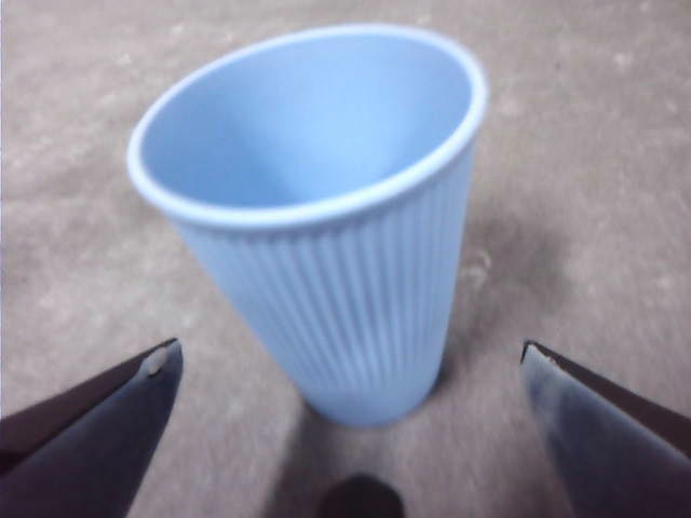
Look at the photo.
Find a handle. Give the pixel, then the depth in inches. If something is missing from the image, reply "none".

none

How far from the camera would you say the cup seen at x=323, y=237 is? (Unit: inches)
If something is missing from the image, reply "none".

About 3.6 inches.

